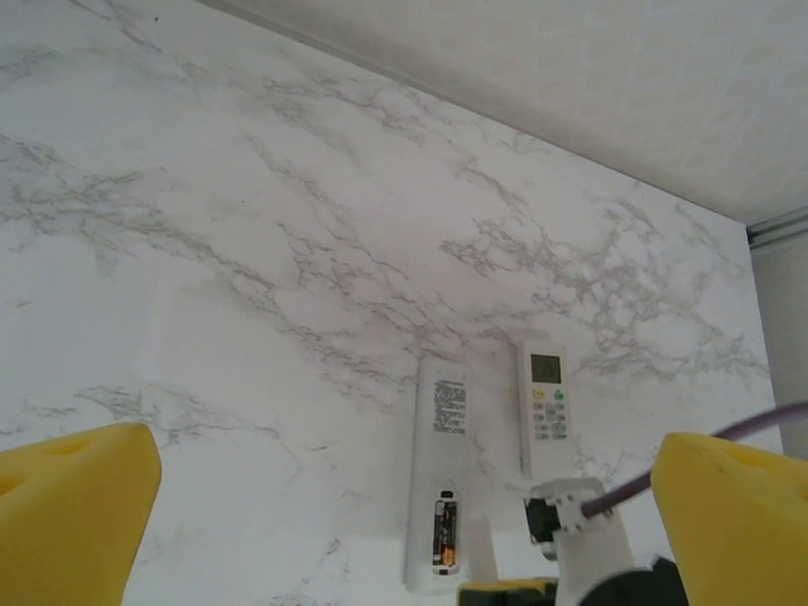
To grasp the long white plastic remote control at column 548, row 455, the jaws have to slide right.
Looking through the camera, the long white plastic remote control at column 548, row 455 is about 0.456 metres away.
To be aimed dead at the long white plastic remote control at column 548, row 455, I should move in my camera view down.
